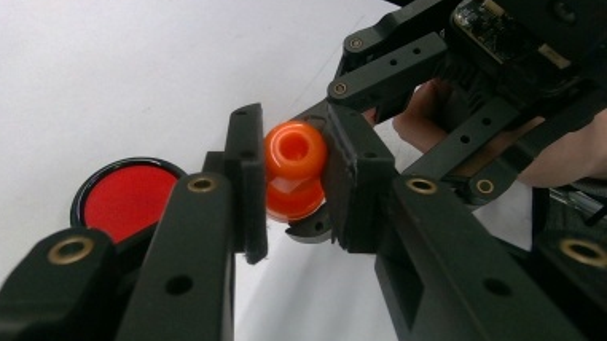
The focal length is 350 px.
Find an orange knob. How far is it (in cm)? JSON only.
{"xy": [295, 152], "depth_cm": 10.4}
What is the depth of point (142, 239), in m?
0.075
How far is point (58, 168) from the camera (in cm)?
21.3
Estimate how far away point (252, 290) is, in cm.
19.0
